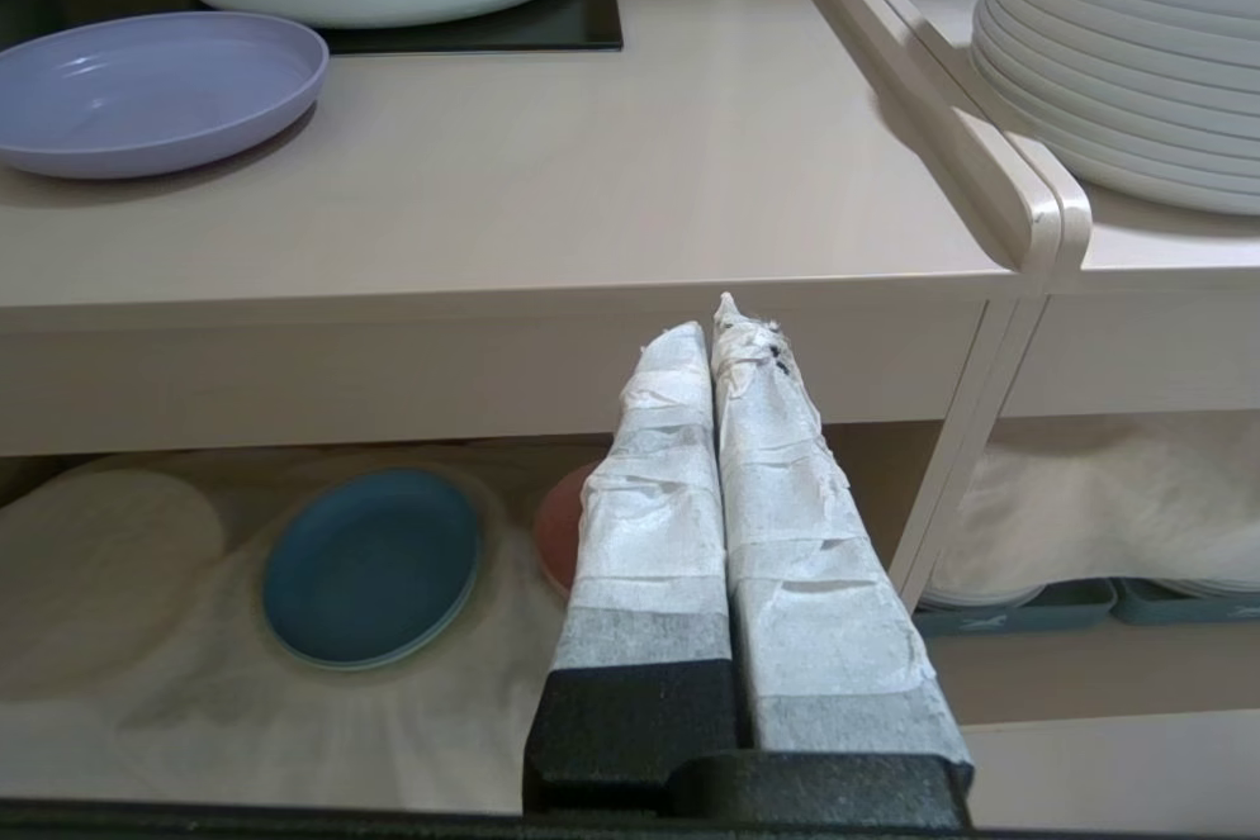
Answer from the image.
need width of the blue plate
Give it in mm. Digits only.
193
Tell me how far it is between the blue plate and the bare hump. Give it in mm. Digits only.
269
